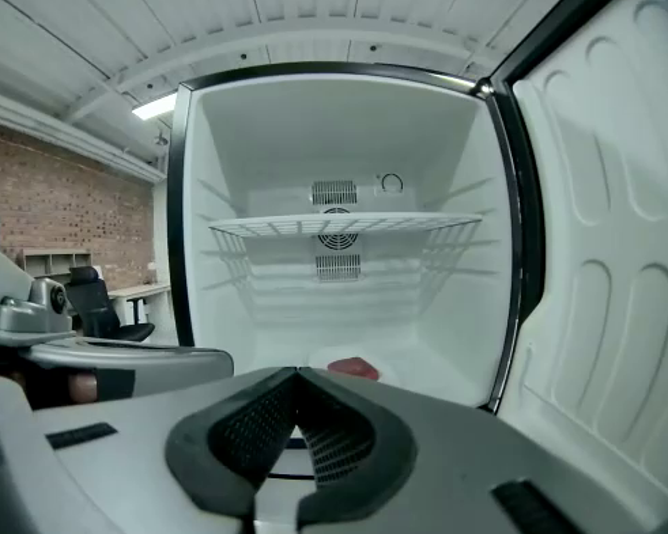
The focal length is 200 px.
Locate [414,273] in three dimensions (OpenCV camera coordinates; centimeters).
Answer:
(16.9, 1.4, 42.7)

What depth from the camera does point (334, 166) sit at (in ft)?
1.233

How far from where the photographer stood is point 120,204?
1957 mm

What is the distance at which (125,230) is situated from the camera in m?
2.090

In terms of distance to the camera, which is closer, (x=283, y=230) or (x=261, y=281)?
(x=283, y=230)

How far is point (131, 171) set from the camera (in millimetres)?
1975

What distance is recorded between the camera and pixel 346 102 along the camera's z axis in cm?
21.7

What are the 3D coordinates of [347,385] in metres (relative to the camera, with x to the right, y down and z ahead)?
(0.008, 0.054, 0.088)

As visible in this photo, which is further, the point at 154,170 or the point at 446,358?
the point at 154,170

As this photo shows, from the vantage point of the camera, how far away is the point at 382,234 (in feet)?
1.343

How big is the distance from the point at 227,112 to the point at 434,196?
35.2 cm

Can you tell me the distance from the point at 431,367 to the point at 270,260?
0.357m

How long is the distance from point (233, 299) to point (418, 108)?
372 millimetres

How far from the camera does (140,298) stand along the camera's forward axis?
1760 millimetres

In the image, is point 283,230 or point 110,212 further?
point 110,212

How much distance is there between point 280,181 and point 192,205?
0.231 metres

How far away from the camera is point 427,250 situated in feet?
1.288

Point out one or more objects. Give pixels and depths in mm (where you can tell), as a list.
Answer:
- red food (353, 367): 306 mm
- wire shelf (340, 226)
